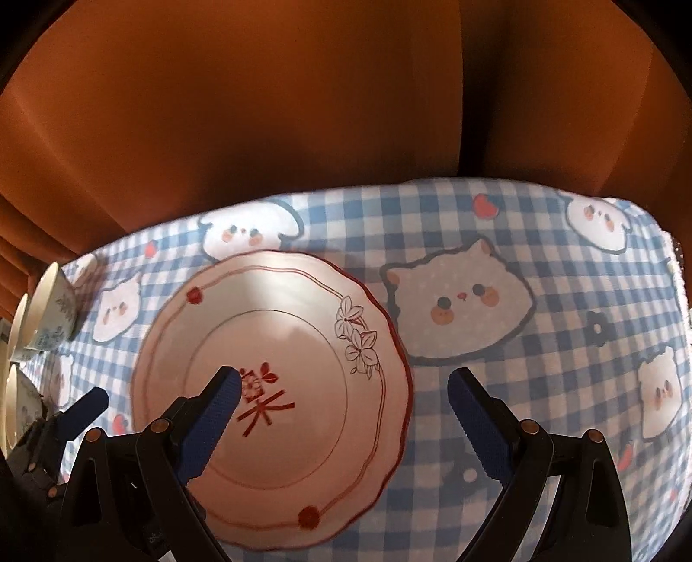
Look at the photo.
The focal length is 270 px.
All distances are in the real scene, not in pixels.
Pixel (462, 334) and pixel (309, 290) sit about 9.5 cm from each other.
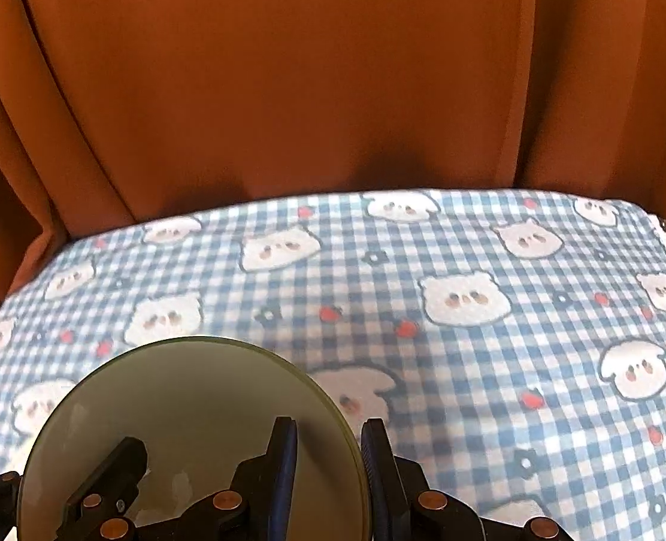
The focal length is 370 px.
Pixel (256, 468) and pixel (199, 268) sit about 38.9 cm from each other.
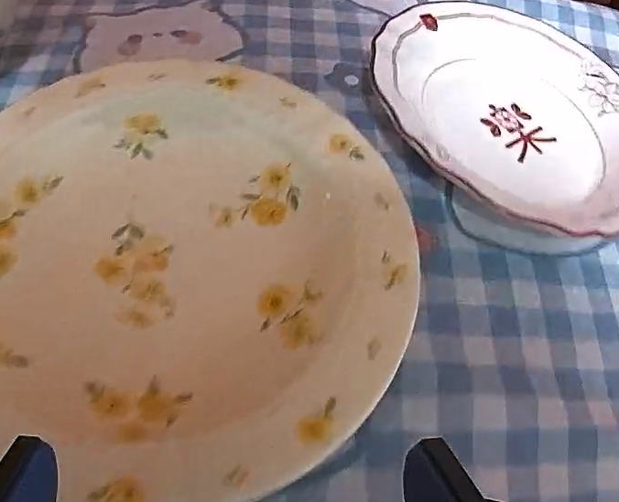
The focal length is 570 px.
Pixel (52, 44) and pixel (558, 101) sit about 30.9 cm from each other.
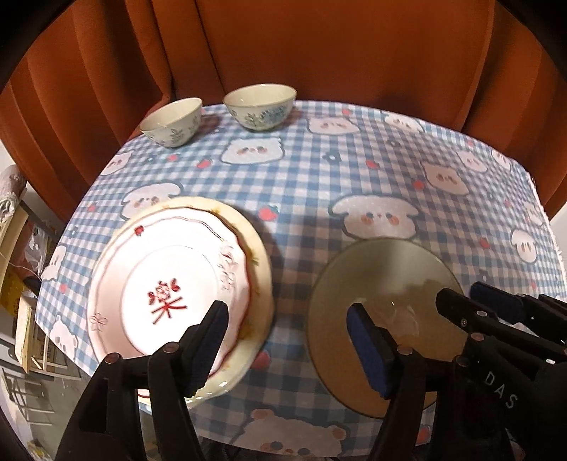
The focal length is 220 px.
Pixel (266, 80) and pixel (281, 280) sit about 43.2 cm from each other.
